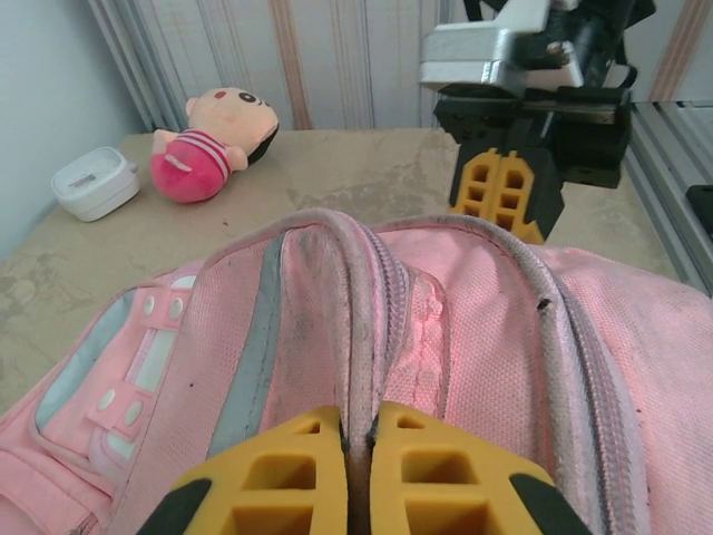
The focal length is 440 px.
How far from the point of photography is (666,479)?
0.316ft

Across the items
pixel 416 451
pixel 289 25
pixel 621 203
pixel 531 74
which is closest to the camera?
pixel 416 451

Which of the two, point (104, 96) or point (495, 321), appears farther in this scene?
point (104, 96)

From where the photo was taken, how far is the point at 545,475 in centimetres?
6.2

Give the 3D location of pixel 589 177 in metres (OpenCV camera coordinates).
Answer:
(0.126, -0.047, 0.230)

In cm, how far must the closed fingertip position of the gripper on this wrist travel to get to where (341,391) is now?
1.5

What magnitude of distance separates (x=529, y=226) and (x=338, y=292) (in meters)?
0.162

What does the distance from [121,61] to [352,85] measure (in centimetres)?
37.7

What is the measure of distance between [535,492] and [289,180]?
533mm

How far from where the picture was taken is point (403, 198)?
0.507 m

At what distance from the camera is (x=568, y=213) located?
18.13 inches

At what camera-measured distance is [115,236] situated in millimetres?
511

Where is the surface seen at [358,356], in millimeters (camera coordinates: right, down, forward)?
(1, 18, 87)

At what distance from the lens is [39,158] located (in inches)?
23.12

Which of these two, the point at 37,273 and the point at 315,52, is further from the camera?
the point at 315,52

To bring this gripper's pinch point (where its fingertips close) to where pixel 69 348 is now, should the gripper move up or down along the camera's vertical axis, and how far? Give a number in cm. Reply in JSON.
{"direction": "down", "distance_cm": 4.0}

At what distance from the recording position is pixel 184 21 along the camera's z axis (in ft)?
2.123

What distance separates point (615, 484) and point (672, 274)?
15.27 inches

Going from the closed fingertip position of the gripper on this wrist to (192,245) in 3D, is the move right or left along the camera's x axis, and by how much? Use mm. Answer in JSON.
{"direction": "left", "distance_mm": 180}

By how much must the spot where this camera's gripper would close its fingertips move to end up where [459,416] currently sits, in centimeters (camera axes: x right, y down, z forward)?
(2.3, 0.0, 0.8)

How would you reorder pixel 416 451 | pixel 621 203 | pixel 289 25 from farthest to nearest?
pixel 289 25
pixel 621 203
pixel 416 451

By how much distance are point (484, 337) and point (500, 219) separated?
13.7 centimetres

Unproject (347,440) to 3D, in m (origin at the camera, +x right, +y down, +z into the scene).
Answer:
(-0.001, 0.030, 0.075)

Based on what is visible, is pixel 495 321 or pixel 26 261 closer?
pixel 495 321

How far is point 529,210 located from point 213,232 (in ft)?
1.225

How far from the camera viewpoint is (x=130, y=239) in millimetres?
505

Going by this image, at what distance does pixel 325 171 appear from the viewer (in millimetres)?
568
